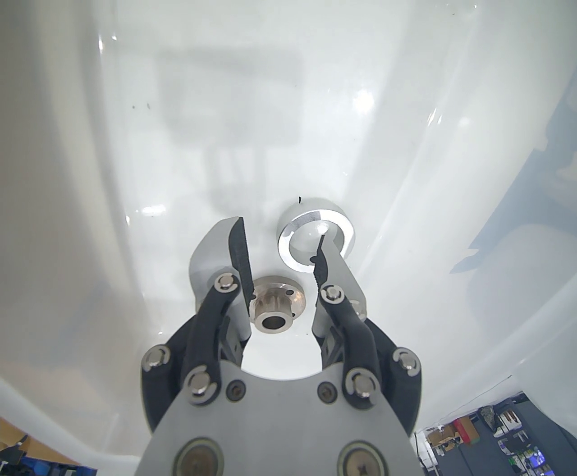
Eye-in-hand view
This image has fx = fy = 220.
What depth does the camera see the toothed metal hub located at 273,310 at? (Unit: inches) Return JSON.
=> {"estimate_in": 6.3}
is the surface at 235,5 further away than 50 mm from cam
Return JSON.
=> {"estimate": true}
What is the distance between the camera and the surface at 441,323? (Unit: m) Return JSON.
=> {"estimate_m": 0.255}
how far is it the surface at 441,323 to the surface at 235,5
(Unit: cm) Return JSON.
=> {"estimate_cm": 34.0}
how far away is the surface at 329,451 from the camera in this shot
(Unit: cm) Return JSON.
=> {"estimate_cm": 4.7}
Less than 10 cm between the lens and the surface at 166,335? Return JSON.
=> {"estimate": false}
